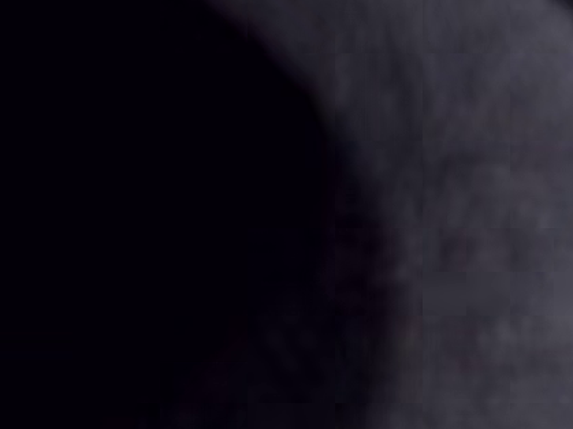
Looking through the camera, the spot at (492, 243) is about 46 mm away.
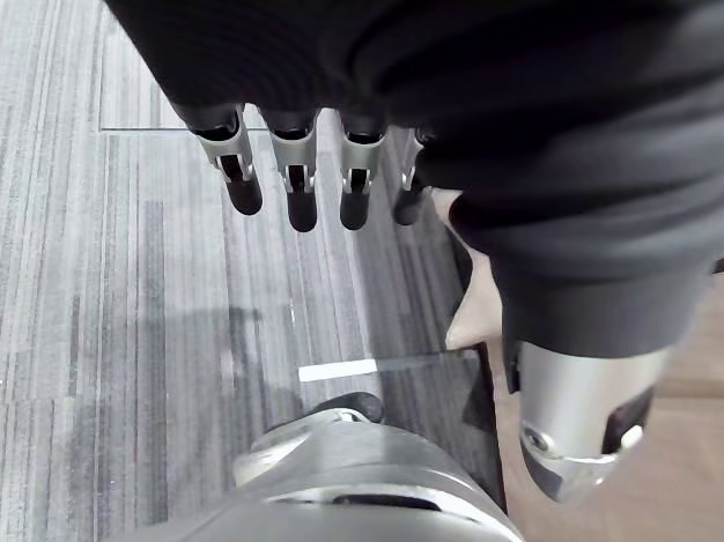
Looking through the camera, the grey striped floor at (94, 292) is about 566 mm away.
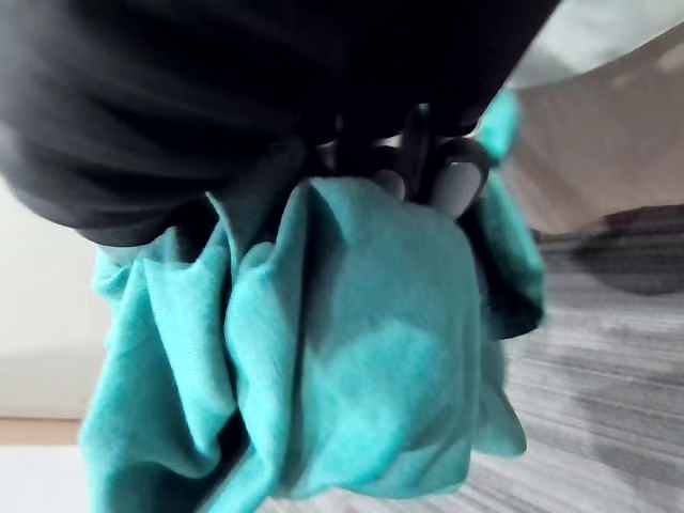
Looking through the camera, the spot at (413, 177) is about 86 mm away.
